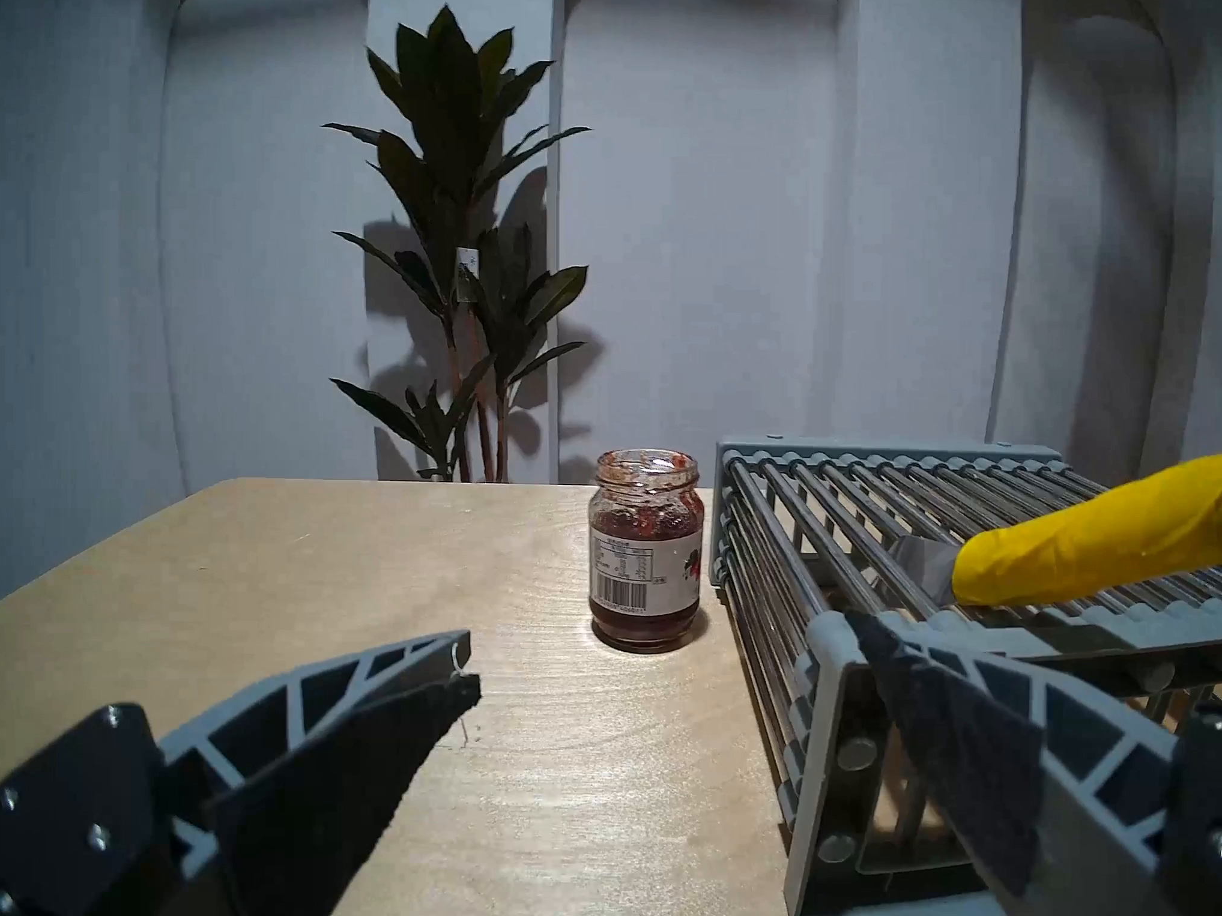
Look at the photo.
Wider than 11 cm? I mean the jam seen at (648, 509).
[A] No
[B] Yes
[A]
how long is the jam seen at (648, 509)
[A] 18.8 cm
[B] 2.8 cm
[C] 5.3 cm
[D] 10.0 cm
[D]
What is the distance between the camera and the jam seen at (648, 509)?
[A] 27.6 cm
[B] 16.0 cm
[A]
